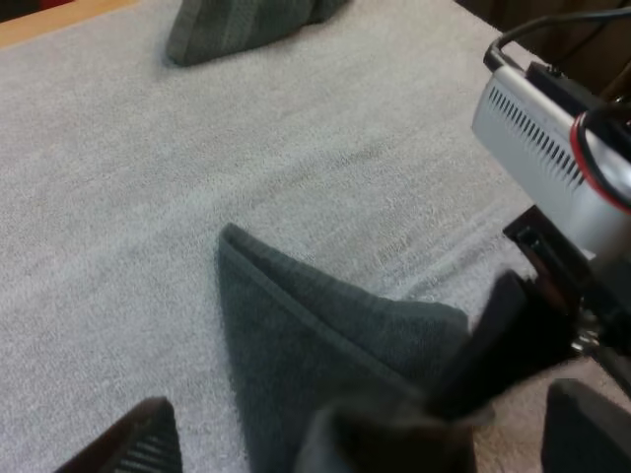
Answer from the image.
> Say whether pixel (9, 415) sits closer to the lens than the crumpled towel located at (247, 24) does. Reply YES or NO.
YES.
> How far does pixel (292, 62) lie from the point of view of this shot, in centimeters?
53.3 cm.
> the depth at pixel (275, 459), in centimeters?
35.5 cm.
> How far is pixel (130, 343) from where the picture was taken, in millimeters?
374 mm.
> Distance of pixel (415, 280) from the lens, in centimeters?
44.5 cm.
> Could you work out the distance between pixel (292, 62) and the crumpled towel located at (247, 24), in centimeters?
5.1 cm.
